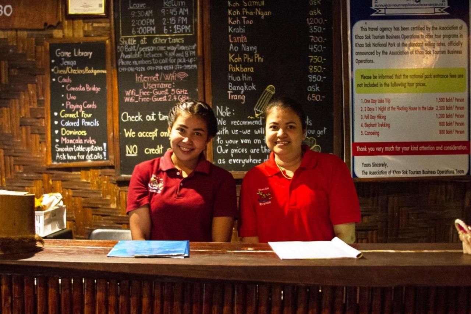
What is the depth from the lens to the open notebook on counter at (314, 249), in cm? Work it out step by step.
Opposite edges: (272, 250), (356, 249)
Real size parallel to the image plane ≈ 33.7 cm
Apparent size = √((356 − 272)² + (250 − 249)²) = 84 px
Focal length ≈ 390 px
Depth = focal length × real size / apparent size = 390 × 33.7 / 84 = 156.5 cm
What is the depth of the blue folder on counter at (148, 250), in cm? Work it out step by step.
Opposite edges: (111, 249), (189, 249)
Real size parallel to the image plane ≈ 31.5 cm
Apparent size = 189 − 111 = 78 px
Depth = focal length × real size / apparent size = 390 × 31.5 / 78 = 157.5 cm
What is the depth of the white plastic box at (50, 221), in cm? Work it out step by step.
Opposite edges: (35, 233), (65, 205)
Real size parallel to the image plane ≈ 31.9 cm
Apparent size = √((65 − 35)² + (233 − 205)²) = 41 px
Depth = focal length × real size / apparent size = 390 × 31.9 / 41 = 303.4 cm
